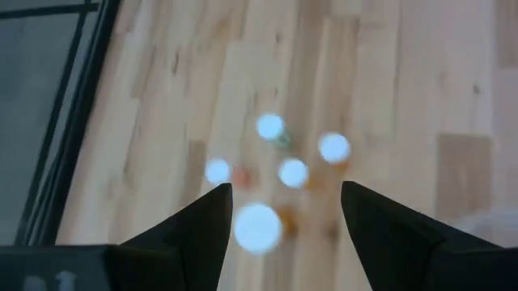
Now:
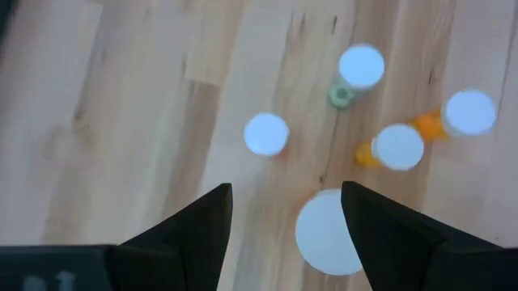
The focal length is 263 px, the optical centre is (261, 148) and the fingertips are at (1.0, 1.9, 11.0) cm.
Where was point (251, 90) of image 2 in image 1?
[226, 142]
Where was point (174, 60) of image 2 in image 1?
[179, 127]
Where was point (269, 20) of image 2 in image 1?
[235, 95]
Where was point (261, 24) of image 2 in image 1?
[230, 98]
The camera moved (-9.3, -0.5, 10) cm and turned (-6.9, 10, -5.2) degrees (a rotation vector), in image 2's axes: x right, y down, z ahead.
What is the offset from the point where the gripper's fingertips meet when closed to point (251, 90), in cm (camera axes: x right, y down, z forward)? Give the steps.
In image 1: (226, 142)
Lens distortion: small
With the camera's turn undone = (226, 142) rotated by (6.9, -10, 5.2) degrees = (179, 104)
Shift in x = 179 - 251 = -72 px
Pixels from centre = 179 - 261 = -82 px
Depth = (focal length · move right - pixels from centre · move ahead) / shift = (263 · (-9.3) - (-82) · 10) / (-72) = (-2445.9 - (-820)) / (-72) = -1625.9 / (-72) = 22.6 cm
Right of the camera = (x - centre x) · depth / focal length = (251 - 261) · 22.6 / 263 = -0.9 cm
Down from the camera = (y - centre y) · depth / focal length = (90 - 148) · 22.6 / 263 = -5.0 cm
Offset = (right, down, depth) - fingertips = (-0.9, -5.0, 22.6) - (1.0, 1.9, 11.0) = (-1.9, -6.9, 11.6) cm
If I closed now, would that point be between the fingertips? no
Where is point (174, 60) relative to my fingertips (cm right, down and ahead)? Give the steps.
In image 1: (179, 127)
Lens distortion: small
With the camera's turn undone = (179, 127) rotated by (6.9, -10, 5.2) degrees = (127, 81)
Shift in x = 127 - 174 = -47 px
Pixels from centre = 127 - 261 = -134 px
Depth = (focal length · move right - pixels from centre · move ahead) / shift = (263 · (-9.3) - (-134) · 10) / (-47) = (-2445.9 - (-1340)) / (-47) = -1105.9 / (-47) = 23.5 cm
Right of the camera = (x - centre x) · depth / focal length = (174 - 261) · 23.5 / 263 = -7.8 cm
Down from the camera = (y - centre y) · depth / focal length = (60 - 148) · 23.5 / 263 = -7.9 cm
Offset = (right, down, depth) - fingertips = (-7.8, -7.9, 23.5) - (1.0, 1.9, 11.0) = (-8.8, -9.8, 12.5) cm
If I closed now, would that point be between the fingertips? no
